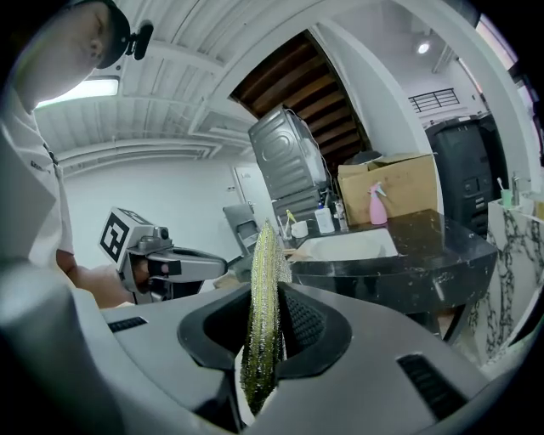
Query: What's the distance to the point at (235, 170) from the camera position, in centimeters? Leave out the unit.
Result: 289.8
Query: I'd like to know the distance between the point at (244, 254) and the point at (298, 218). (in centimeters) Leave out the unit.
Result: 159.3
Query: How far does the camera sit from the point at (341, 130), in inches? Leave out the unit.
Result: 70.5
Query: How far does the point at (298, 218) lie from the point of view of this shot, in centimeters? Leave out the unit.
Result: 119.7
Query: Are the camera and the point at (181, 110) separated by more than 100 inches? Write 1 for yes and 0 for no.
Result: 0
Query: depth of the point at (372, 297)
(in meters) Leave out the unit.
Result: 0.265
